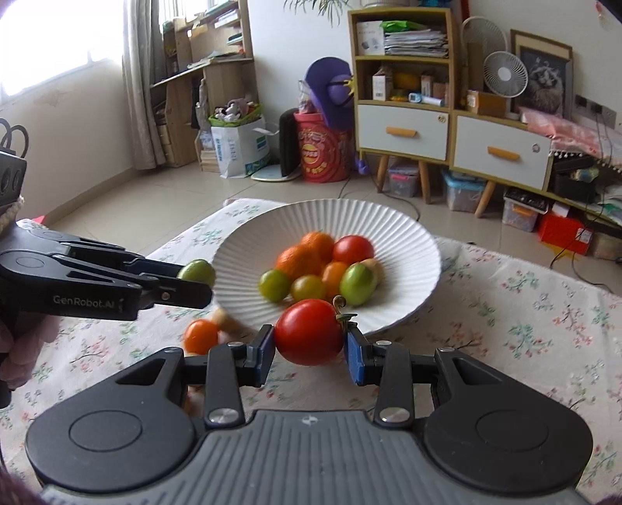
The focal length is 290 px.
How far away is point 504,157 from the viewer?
2.561 ft

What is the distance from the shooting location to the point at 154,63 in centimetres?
163.5

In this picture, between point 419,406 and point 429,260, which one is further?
point 429,260

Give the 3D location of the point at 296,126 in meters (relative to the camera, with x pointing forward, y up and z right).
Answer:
(1.263, 0.654, -0.058)

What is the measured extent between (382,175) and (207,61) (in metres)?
1.136

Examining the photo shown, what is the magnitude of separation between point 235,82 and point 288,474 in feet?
6.208

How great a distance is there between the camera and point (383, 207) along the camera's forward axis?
316 mm

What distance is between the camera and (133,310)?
125 millimetres

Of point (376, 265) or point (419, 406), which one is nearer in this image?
point (419, 406)

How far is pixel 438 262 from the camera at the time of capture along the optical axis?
0.746ft

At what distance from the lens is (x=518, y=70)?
64.2 centimetres

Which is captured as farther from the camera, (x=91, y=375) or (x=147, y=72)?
(x=147, y=72)

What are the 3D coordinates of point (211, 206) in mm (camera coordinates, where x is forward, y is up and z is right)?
(1286, 270, -454)

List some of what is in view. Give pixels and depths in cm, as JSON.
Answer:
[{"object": "red tomato", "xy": [309, 332], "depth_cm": 12.9}]

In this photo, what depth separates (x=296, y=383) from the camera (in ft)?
0.653

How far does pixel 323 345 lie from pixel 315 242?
0.158 metres

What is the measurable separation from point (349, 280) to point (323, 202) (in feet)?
0.484

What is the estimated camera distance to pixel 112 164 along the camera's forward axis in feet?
5.811
